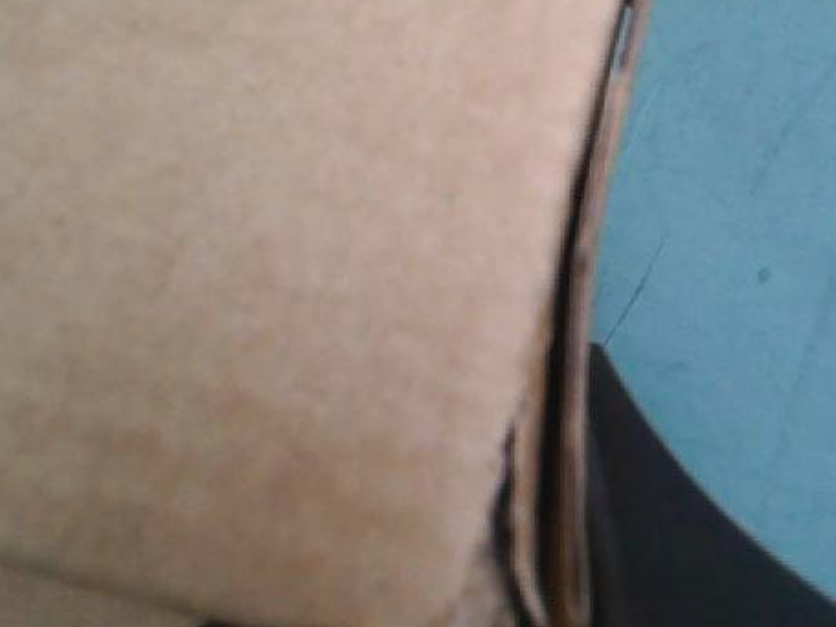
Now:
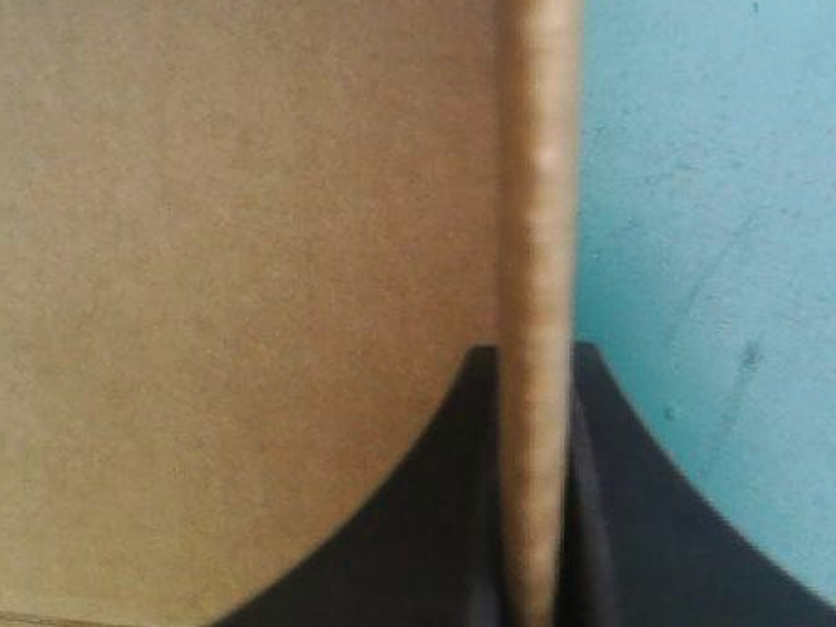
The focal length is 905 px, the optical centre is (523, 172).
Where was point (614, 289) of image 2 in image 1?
[687, 126]
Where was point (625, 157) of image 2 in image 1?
out of view
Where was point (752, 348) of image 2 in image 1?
out of view
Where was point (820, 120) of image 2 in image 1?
out of view
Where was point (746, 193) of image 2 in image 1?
out of view
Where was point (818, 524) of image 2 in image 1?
out of view
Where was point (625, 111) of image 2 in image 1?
out of view
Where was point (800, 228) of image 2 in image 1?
out of view
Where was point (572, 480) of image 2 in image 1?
on the gripper
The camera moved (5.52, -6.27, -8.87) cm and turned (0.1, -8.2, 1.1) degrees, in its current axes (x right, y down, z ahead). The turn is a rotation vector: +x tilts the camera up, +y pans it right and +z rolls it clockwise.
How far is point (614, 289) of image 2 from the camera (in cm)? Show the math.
Match in image 1: (687, 126)
Lens distortion: small
Corrected for the turn = (687, 126) rotated by (-0.1, 8.2, -1.1) degrees = (824, 121)
Shift in x = 824 - 614 = 210 px
Pixels from centre = 824 - 523 = 301 px
Depth = (focal length * move right - pixels from centre * move ahead) / shift = (905 * 5.52 - 301 * (-8.87)) / 210 = (4995.6 - (-2669.87)) / 210 = 7665.47 / 210 = 36.5 cm
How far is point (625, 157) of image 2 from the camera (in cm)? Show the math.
Match in image 1: out of view, so can't triangulate
Depth: about 37.7 cm
